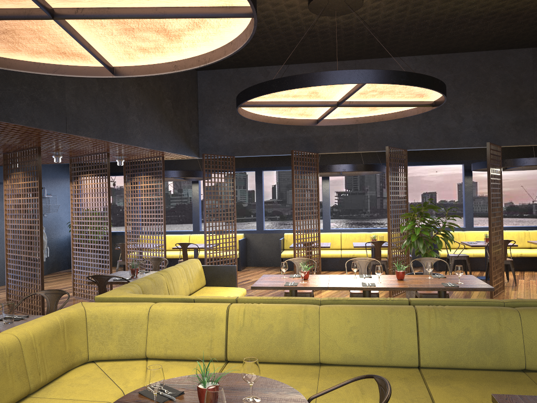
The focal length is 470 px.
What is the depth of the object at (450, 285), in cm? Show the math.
Edges: (442, 284), (458, 285)
Actual span ≈ 19.0 cm
Span in the image = sqrt((458 - 442)^2 + (285 - 284)^2) = 16 px
Distance = focal length * actual span / span in the image = 470 * 19.0 / 16 = 558.1 cm
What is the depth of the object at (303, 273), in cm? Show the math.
Edges: (301, 264), (302, 280)
Actual span ≈ 20.5 cm
Span in the image = sqrt((302 - 301)^2 + (280 - 264)^2) = 16 px
Distance = focal length * actual span / span in the image = 470 * 20.5 / 16 = 602.2 cm
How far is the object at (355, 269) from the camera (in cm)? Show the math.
Edges: (353, 261), (356, 278)
Actual span ≈ 21.8 cm
Span in the image = sqrt((356 - 353)^2 + (278 - 261)^2) = 17 px
Distance = focal length * actual span / span in the image = 470 * 21.8 / 17 = 602.7 cm
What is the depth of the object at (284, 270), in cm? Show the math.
Edges: (284, 261), (284, 278)
Actual span ≈ 22.0 cm
Span in the image = 278 - 261 = 17 px
Distance = focal length * actual span / span in the image = 470 * 22.0 / 17 = 608.2 cm
